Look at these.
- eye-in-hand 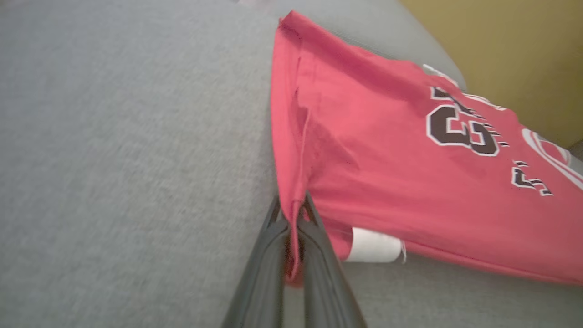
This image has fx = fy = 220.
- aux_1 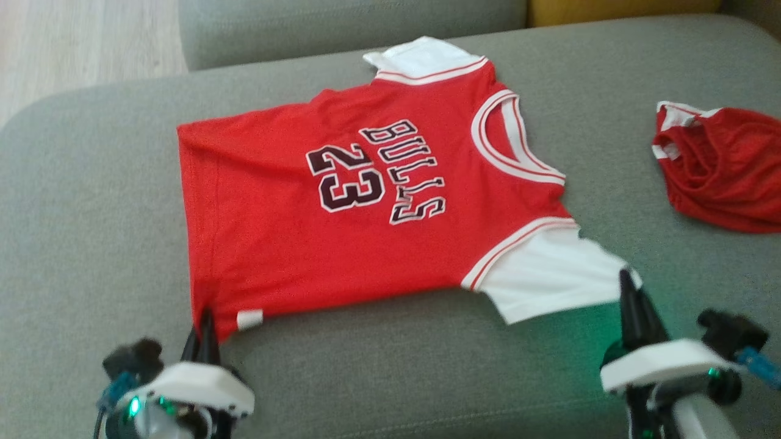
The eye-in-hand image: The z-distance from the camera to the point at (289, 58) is 22 centimetres.
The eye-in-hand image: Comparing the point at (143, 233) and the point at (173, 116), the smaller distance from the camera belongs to the point at (143, 233).
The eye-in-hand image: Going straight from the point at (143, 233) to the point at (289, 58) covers 19 centimetres.
